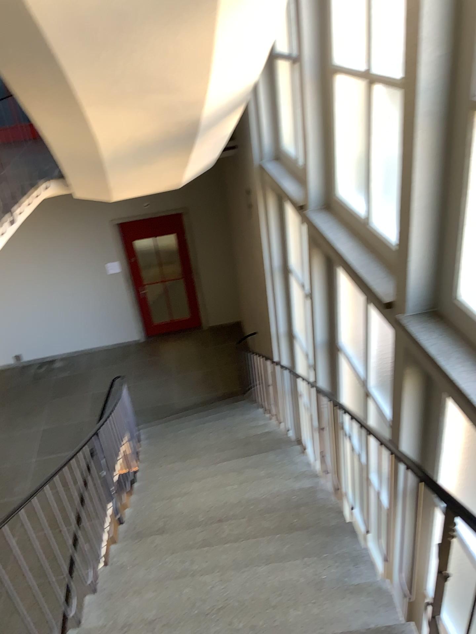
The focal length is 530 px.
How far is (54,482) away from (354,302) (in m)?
2.45

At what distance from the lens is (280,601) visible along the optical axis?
2623mm

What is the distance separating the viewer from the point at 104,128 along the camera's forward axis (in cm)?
355

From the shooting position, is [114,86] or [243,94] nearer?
[114,86]

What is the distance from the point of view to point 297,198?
4.45m

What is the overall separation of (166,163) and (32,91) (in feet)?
5.81

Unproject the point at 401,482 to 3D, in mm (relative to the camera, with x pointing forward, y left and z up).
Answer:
(2791, -875, -918)

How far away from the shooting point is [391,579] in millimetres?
2568

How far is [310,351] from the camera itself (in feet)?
15.4

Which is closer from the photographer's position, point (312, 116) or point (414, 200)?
point (414, 200)

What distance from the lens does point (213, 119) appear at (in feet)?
13.1

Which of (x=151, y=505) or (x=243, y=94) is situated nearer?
(x=243, y=94)

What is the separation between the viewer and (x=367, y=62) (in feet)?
9.49

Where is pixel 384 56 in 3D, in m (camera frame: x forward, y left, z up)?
(2.61, -0.73, 1.26)

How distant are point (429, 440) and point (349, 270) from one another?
1082 millimetres

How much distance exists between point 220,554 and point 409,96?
8.83 feet

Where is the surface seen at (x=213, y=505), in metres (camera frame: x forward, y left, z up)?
(3.95, 0.18, -1.47)

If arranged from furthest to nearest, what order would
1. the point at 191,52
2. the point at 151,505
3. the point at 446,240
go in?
1. the point at 151,505
2. the point at 191,52
3. the point at 446,240

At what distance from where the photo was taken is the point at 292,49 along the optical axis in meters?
3.65

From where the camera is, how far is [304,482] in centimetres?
416

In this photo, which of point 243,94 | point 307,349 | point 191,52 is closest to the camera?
point 191,52

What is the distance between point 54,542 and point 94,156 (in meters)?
2.86

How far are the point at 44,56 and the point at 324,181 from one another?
2.02 metres
